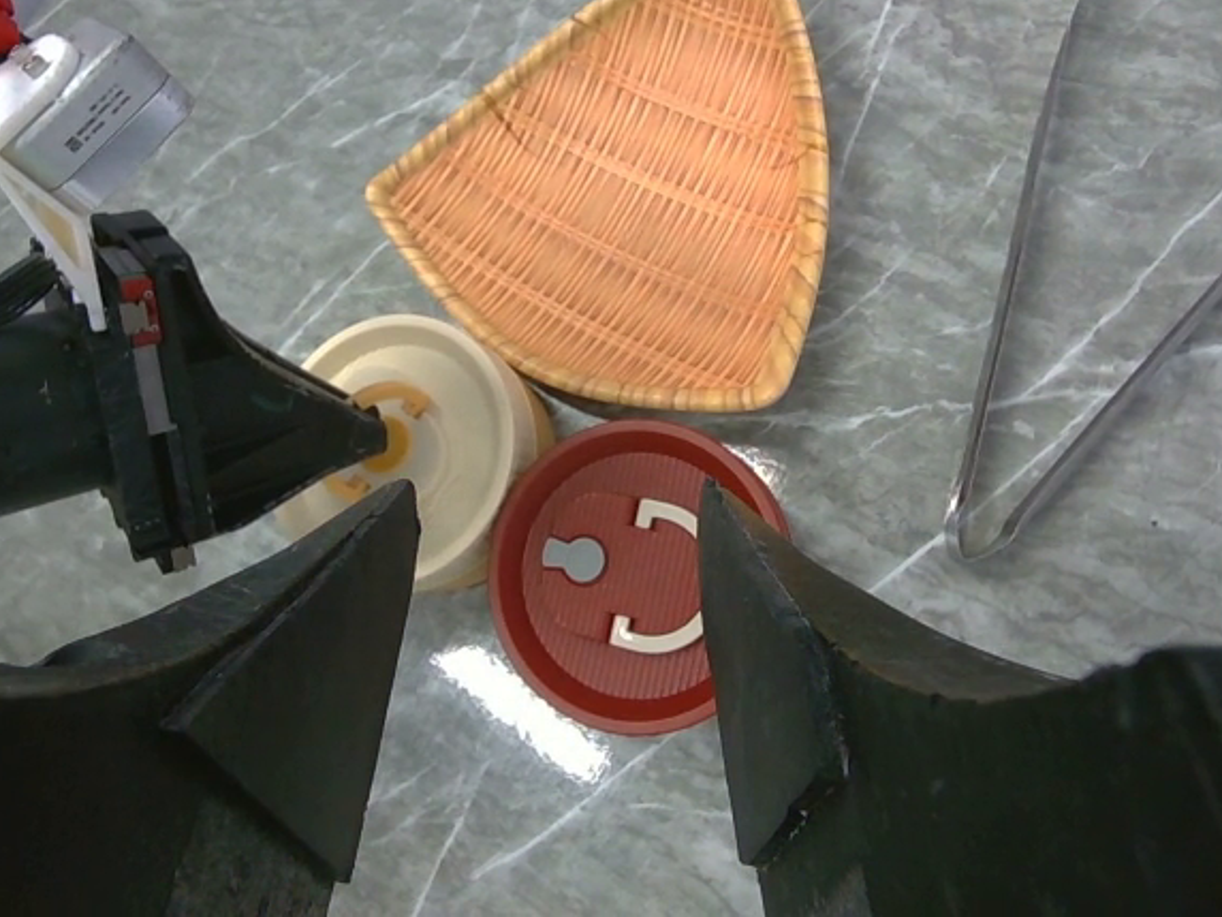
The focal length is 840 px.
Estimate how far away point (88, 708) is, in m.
0.054
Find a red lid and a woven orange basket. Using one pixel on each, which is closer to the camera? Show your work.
Red lid: pixel (592, 548), depth ≈ 31.7 cm
Woven orange basket: pixel (616, 212), depth ≈ 41.5 cm
Comparison: 31.7 < 41.5
Closer: red lid
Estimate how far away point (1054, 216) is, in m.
0.359
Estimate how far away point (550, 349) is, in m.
0.393
